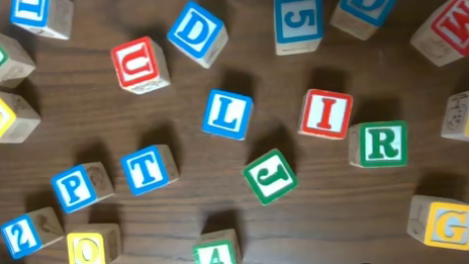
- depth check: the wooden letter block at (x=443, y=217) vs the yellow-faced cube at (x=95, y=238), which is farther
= yellow-faced cube
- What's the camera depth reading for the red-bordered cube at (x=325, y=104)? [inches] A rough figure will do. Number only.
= 9
